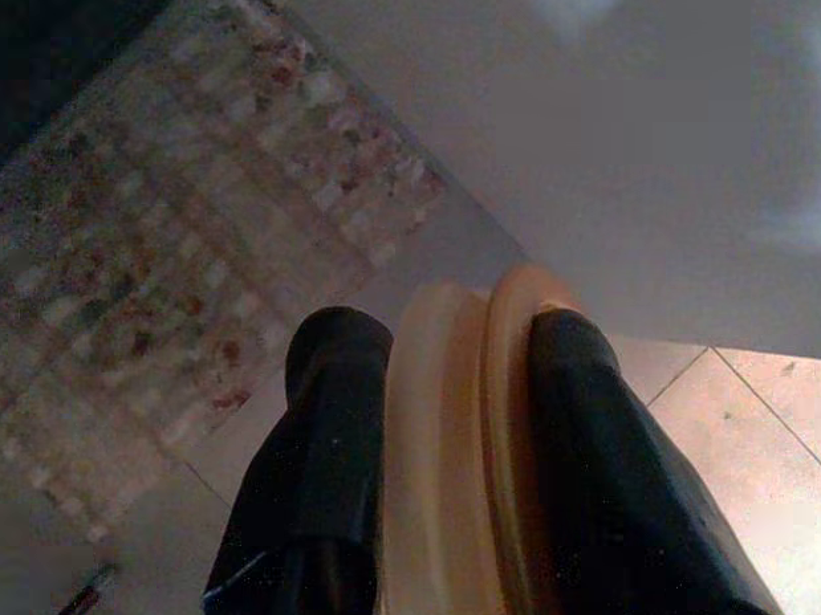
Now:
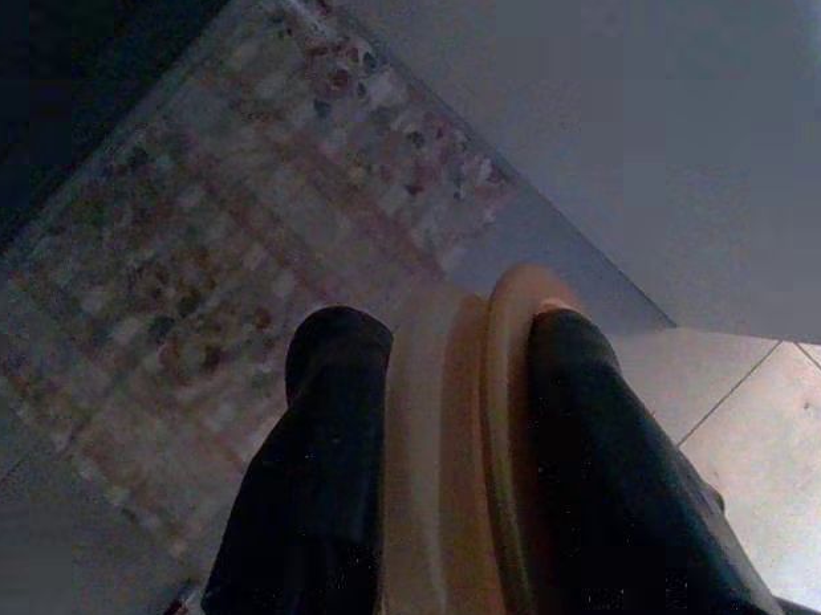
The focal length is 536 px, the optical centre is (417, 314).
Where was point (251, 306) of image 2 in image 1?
[183, 294]
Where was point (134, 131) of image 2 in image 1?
[76, 118]
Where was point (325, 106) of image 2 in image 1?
[265, 102]
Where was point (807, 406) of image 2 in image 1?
[726, 416]
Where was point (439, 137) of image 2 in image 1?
[375, 137]
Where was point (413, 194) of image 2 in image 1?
[347, 190]
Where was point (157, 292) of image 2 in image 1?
[91, 275]
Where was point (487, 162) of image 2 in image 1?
[420, 163]
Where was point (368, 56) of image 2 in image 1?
[309, 55]
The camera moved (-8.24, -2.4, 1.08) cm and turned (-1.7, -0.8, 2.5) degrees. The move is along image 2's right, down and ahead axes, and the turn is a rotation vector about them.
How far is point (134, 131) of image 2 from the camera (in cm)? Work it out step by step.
Match in image 1: (76, 118)
Lens distortion: small
With the camera's turn undone = (76, 118) rotated by (1.7, 0.8, -2.5) degrees = (74, 117)
Disparity in x = 74 - 134 = -60 px
Pixels from centre = 74 - 417 = -343 px
Depth = (focal length * move right - pixels from centre * move ahead) / disparity = (536 * (-8.24) - (-343) * 1.08) / (-60) = (-4416.64 - (-370.44)) / (-60) = -4046.2 / (-60) = 67.4 cm
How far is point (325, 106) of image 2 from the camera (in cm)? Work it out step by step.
Match in image 1: (265, 102)
Lens distortion: small
With the camera's turn undone = (265, 102) rotated by (1.7, 0.8, -2.5) degrees = (262, 91)
Disparity in x = 262 - 325 = -63 px
Pixels from centre = 262 - 417 = -155 px
Depth = (focal length * move right - pixels from centre * move ahead) / disparity = (536 * (-8.24) - (-155) * 1.08) / (-63) = (-4416.64 - (-167.4)) / (-63) = -4249.24 / (-63) = 67.4 cm
